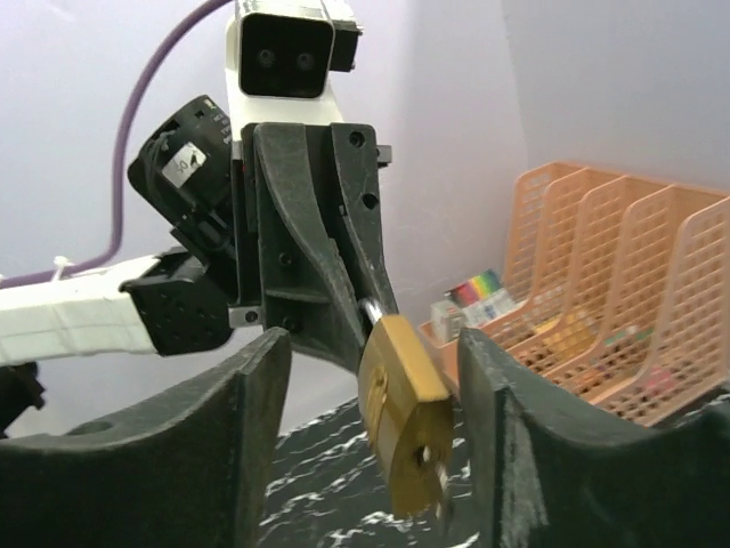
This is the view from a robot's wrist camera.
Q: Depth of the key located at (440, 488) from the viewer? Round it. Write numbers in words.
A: Five inches
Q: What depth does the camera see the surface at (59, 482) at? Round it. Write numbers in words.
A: Two inches
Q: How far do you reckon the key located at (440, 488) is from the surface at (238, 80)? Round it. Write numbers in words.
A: Eight inches
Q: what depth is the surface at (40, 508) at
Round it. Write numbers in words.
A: Two inches
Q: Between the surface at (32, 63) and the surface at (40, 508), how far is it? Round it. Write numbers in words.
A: Twenty-nine inches
